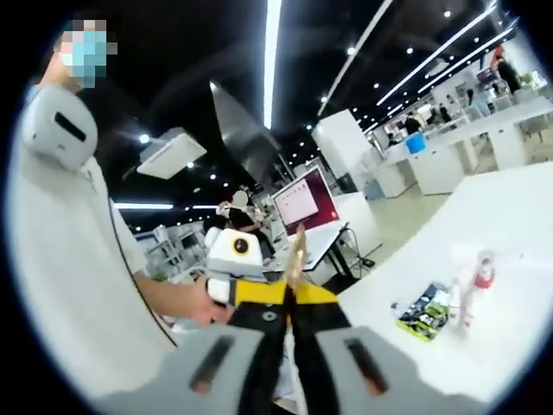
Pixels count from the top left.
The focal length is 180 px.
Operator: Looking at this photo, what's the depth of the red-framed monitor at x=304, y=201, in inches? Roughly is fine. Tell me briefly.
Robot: Measured from the camera, the red-framed monitor at x=304, y=201 is 32 inches away.
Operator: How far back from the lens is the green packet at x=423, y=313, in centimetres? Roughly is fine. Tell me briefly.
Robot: In this image, the depth of the green packet at x=423, y=313 is roughly 27 centimetres.
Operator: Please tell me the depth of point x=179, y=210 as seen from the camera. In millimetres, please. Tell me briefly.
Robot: The z-distance from the camera to point x=179, y=210 is 5050 millimetres.
